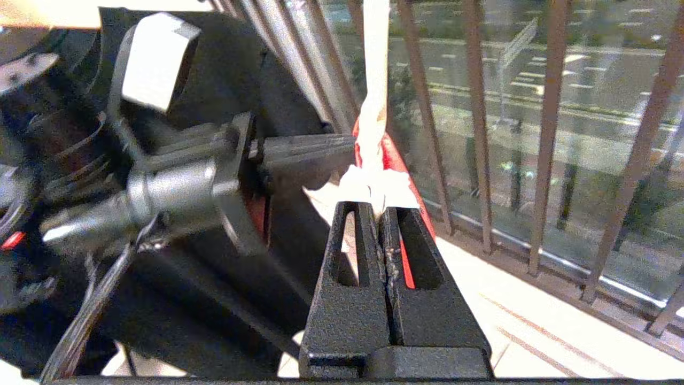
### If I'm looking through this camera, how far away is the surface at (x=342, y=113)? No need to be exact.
109 centimeters

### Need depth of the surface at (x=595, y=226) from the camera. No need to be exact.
68 centimeters

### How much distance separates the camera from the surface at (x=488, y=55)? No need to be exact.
60 centimeters

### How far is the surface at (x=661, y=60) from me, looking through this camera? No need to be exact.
42 centimeters

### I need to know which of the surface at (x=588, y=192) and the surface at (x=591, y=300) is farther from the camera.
the surface at (x=591, y=300)

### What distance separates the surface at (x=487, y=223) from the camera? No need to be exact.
89 centimeters

